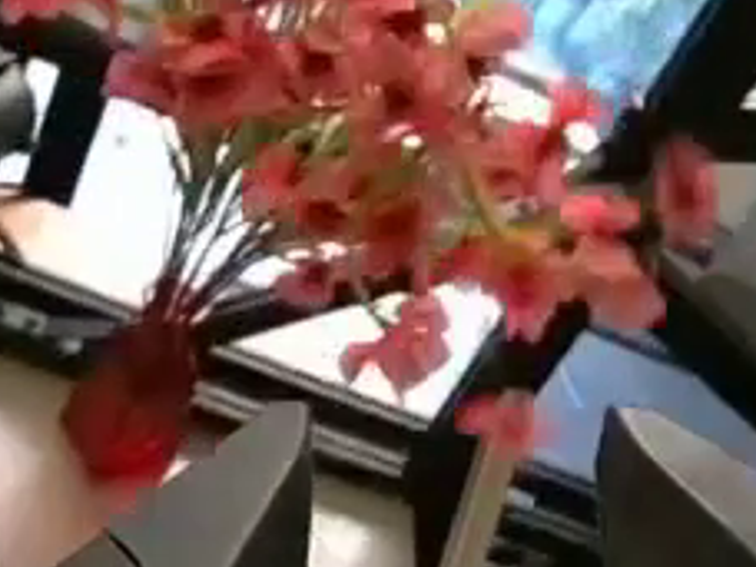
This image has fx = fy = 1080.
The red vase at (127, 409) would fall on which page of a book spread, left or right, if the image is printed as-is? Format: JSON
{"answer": "left"}

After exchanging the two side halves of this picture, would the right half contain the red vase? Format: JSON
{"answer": "yes"}

